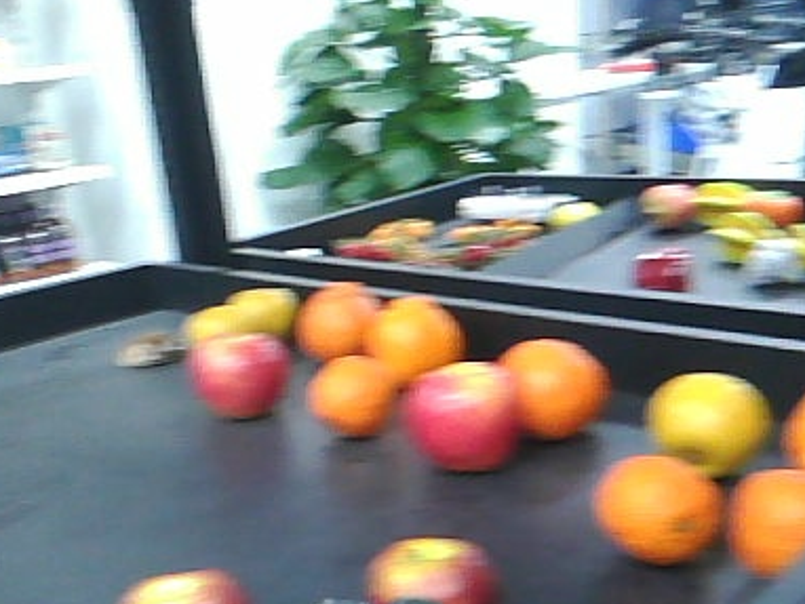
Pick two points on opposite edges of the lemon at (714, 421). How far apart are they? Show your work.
Actual size ≈ 8.7 cm
Edge pixels: (659, 389), (759, 447)
Size in the image = sqrt((759 - 659)^2 + (447 - 389)^2) = 116 px
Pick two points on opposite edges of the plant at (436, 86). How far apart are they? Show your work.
Actual size ≈ 73.4 cm
Edge pixels: (281, 63), (535, 101)
Size in the image = sqrt((535 - 281)^2 + (101 - 63)^2) = 257 px
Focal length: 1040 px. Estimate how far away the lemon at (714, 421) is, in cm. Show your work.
Depth = focal length * actual size / size in the image = 1040 * 8.7 / 116 = 78.0 cm
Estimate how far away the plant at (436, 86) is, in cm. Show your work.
Depth = focal length * actual size / size in the image = 1040 * 73.4 / 257 = 297.0 cm
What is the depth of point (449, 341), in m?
1.093
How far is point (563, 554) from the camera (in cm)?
73.3
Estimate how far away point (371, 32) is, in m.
2.950
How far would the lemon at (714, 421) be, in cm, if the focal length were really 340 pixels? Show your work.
Depth = focal length * actual size / size in the image = 340 * 8.7 / 116 = 25.5 cm
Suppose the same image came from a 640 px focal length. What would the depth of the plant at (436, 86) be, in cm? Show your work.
Depth = focal length * actual size / size in the image = 640 * 73.4 / 257 = 182.8 cm
